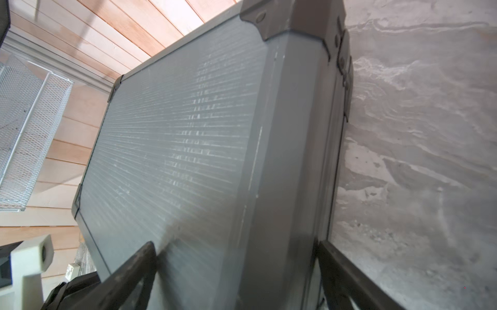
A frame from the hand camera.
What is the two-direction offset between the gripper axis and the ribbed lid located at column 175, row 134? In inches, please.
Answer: Left: 1.8 in; up: 1.8 in.
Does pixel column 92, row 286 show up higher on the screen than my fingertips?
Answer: No.
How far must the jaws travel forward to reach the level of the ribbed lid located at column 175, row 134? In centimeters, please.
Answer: Roughly 5.1 cm.
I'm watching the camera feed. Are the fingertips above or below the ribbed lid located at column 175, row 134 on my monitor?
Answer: Below.
